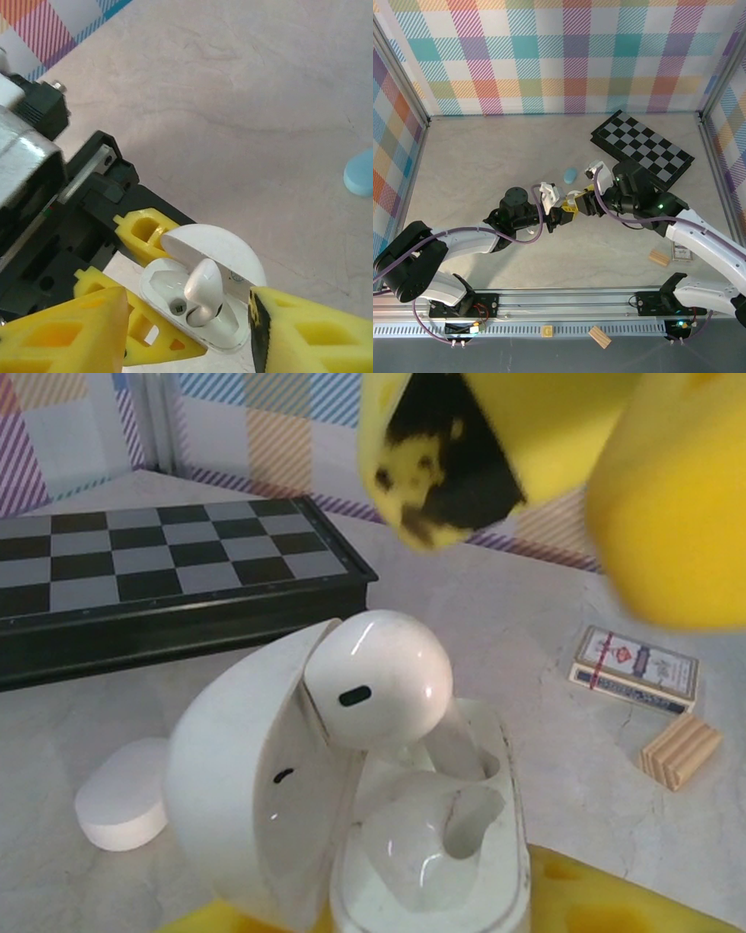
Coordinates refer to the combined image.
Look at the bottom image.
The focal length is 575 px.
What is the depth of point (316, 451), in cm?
69.7
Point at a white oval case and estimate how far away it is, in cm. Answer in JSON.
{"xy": [124, 808], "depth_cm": 26.5}
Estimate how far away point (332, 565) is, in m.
0.449
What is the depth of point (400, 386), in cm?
7.0
